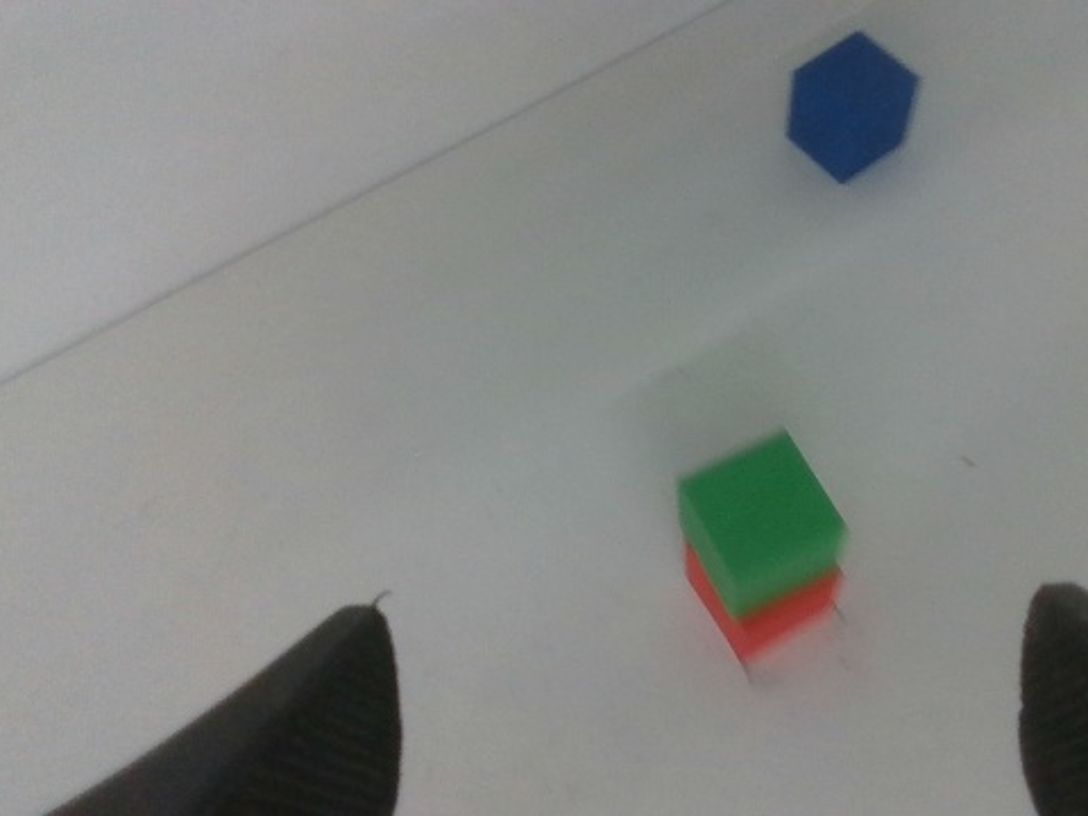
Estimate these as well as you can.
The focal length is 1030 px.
The width across the blue cube @ 853,105 works out to 0.07 m.
The scene depth at the blue cube @ 853,105 is 0.57 m.
